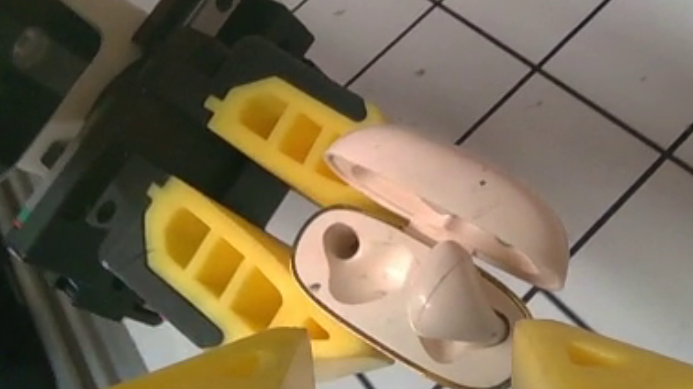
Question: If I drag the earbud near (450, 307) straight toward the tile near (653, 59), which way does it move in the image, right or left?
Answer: right

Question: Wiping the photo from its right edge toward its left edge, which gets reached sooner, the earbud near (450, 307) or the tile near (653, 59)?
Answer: the tile

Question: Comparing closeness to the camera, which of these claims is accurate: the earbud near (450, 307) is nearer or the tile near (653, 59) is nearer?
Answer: the earbud is nearer

